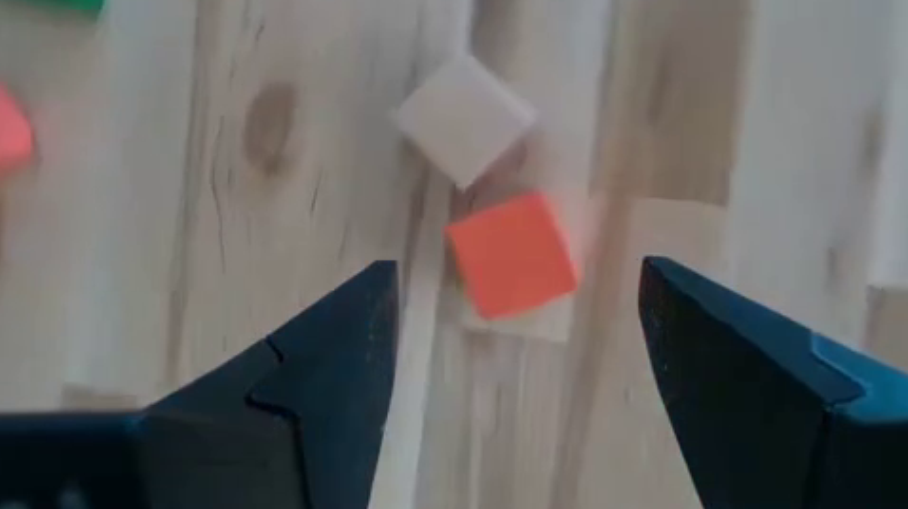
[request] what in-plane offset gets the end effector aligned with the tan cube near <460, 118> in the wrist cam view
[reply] 0.5 inches to the left; 0.4 inches up.
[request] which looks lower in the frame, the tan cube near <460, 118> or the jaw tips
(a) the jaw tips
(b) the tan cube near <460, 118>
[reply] a
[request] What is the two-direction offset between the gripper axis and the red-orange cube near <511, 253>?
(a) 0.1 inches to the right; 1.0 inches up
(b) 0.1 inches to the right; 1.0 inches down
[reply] b
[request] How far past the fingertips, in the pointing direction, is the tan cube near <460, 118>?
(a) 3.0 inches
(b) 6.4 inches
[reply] a
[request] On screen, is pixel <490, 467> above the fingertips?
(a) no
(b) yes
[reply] a
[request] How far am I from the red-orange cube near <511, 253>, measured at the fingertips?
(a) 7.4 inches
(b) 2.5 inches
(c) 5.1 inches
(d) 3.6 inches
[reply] b
